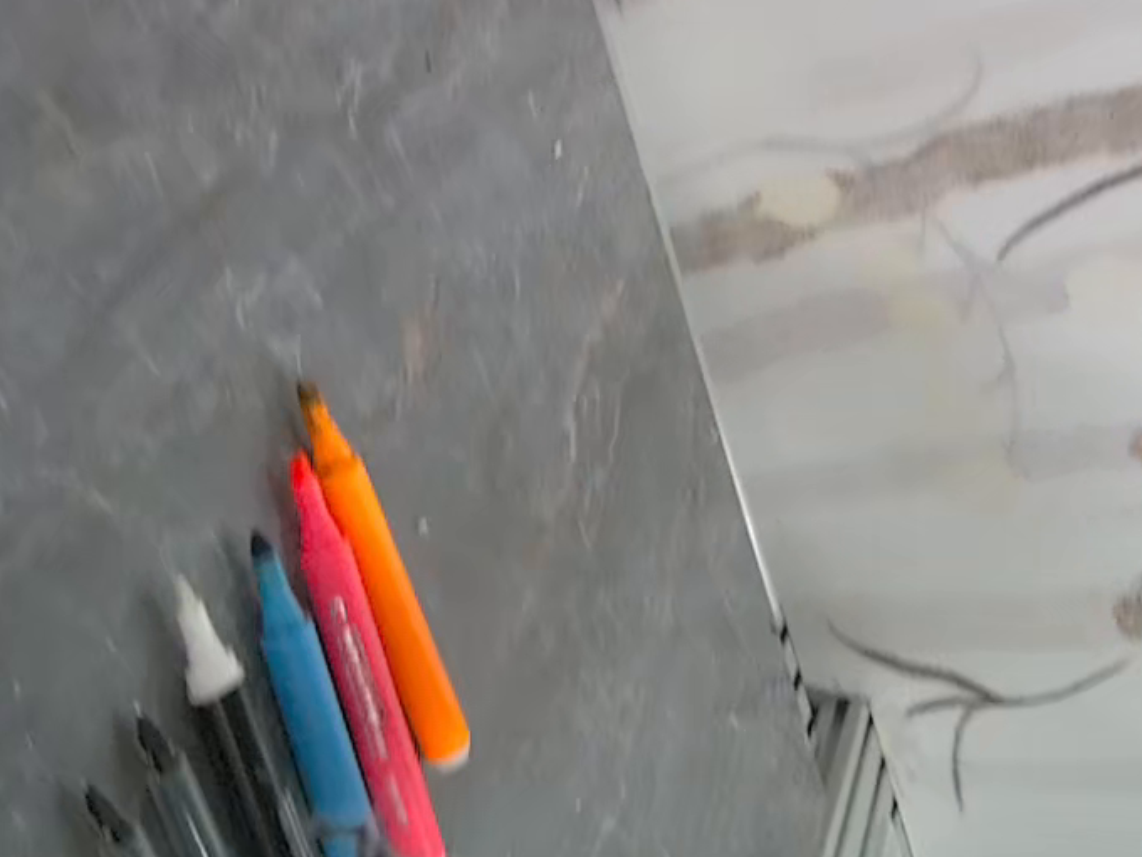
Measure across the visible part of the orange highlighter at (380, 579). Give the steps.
True size ≈ 12.0 cm
Opposite edges: (303, 381), (454, 768)
Size in the image = sqrt((454 - 303)^2 + (768 - 381)^2) = 415 px
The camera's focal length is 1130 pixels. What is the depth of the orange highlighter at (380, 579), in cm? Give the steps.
Depth = focal length * true size / size in the image = 1130 * 12.0 / 415 = 32.7 cm
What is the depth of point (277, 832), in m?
0.280
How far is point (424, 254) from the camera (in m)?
0.408
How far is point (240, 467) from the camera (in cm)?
31.1
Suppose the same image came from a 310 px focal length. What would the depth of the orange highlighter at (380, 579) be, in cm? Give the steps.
Depth = focal length * true size / size in the image = 310 * 12.0 / 415 = 9.0 cm
